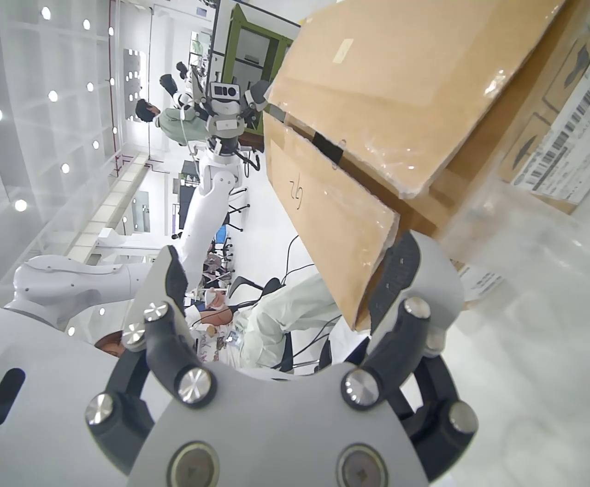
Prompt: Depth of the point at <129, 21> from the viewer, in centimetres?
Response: ~451.0 cm.

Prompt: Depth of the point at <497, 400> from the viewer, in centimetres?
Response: ~19.5 cm.

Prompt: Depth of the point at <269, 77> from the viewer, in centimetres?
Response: ~152.6 cm.

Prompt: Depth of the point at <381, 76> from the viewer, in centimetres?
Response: ~13.1 cm.

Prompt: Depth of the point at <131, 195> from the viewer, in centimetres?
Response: ~552.1 cm.

